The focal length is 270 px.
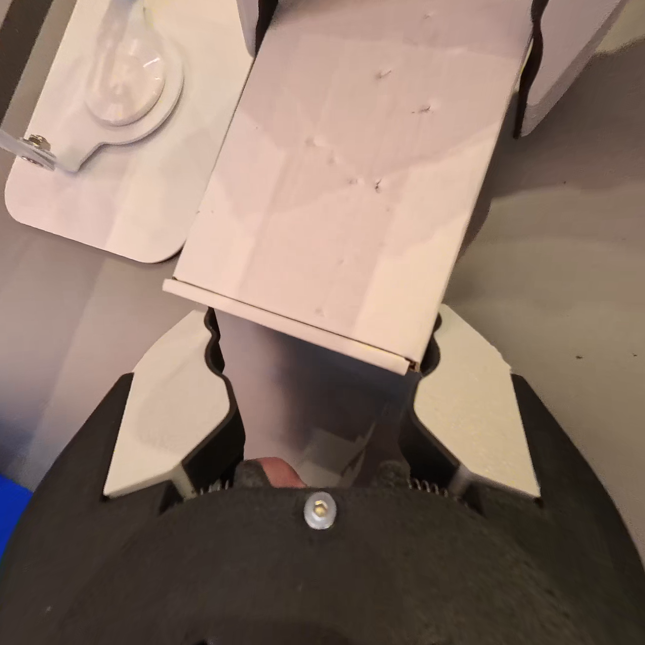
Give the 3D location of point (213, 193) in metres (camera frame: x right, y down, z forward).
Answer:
(-0.046, -0.054, 0.113)

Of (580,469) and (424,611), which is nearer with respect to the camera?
(424,611)

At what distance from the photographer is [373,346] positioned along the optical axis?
9.5 centimetres

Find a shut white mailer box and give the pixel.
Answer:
(342, 181)

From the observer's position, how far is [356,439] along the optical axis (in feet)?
0.474

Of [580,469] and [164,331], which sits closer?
[580,469]

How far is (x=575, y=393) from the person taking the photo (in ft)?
0.421

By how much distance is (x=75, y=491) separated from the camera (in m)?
0.055

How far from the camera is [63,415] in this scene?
180 millimetres

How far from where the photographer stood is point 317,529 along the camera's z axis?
47 mm

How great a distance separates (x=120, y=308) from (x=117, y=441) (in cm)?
15.0

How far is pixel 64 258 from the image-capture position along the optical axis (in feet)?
0.635

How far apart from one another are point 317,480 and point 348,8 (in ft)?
0.715

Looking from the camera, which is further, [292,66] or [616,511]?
[292,66]

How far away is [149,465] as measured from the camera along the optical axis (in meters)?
0.060

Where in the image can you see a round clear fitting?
(132, 83)

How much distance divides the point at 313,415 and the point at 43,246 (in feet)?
0.760

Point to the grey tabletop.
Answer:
(558, 279)

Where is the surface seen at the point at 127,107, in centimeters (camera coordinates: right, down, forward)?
(-13.1, -14.5, 18.2)

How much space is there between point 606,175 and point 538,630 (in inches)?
7.43
